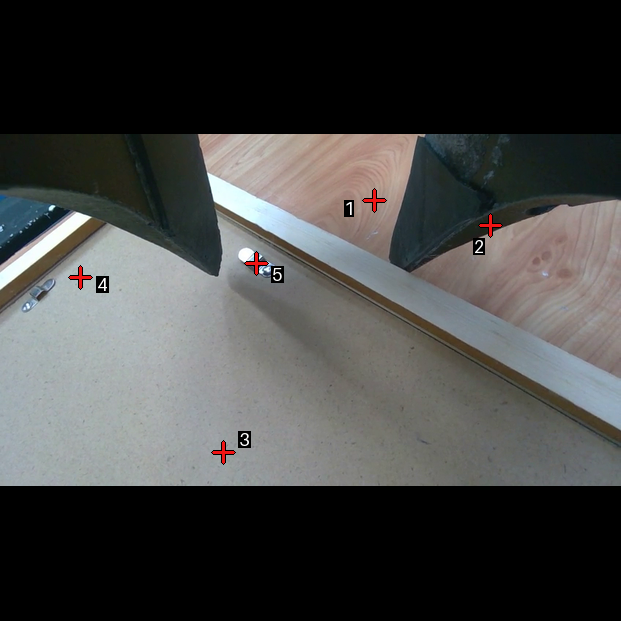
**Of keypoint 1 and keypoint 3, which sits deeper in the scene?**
Keypoint 1

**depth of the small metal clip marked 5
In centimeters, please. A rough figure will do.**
17 centimeters

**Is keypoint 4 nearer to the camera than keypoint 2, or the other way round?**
Keypoint 2

